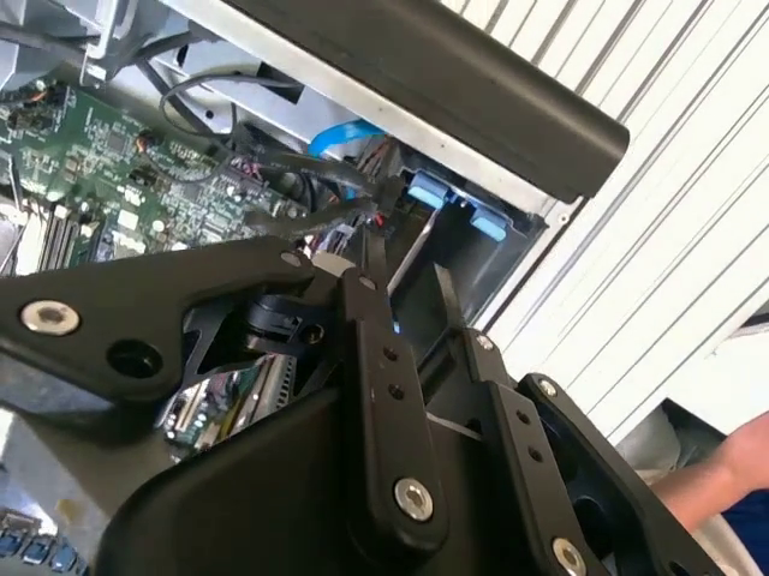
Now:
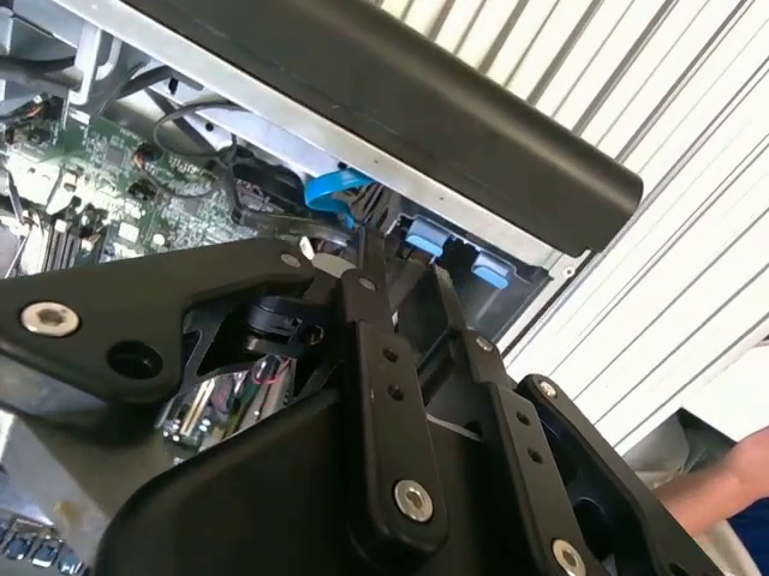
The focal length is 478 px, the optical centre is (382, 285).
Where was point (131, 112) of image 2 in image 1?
[132, 99]
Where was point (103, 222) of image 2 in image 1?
[103, 210]
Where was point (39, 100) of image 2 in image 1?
[42, 86]
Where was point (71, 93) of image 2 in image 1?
[89, 46]
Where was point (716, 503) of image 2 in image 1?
[709, 497]
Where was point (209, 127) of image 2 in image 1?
[209, 115]
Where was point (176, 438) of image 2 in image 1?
[170, 435]
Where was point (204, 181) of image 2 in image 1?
[204, 167]
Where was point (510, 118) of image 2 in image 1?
[505, 67]
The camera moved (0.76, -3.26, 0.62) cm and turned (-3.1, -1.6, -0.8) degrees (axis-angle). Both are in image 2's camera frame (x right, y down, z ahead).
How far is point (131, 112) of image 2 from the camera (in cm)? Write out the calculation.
Same point in image 1: (132, 99)
Lens distortion: small
Corrected for the turn = (132, 99) rotated by (3.1, 1.6, 0.8) degrees = (146, 68)
Disparity in y = 68 − 112 = -44 px
Pixels from centre = 68 − 285 = -217 px
Depth = (focal length × move down − pixels from centre × move ahead) ÷ disparity = (478 × (-3.26) − (-217) × 0.62) ÷ (-44) = (-1558.28 − (-134.54)) ÷ (-44) = -1423.74 ÷ (-44) = 32.4 cm
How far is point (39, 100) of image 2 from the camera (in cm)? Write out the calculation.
Same point in image 1: (42, 86)
Lens distortion: small
Corrected for the turn = (42, 86) rotated by (3.1, 1.6, 0.8) degrees = (57, 54)
Disparity in y = 54 − 100 = -46 px
Pixels from centre = 54 − 285 = -231 px
Depth = (focal length × move down − pixels from centre × move ahead) ÷ disparity = (478 × (-3.26) − (-231) × 0.62) ÷ (-46) = (-1558.28 − (-143.22)) ÷ (-46) = -1415.06 ÷ (-46) = 30.8 cm
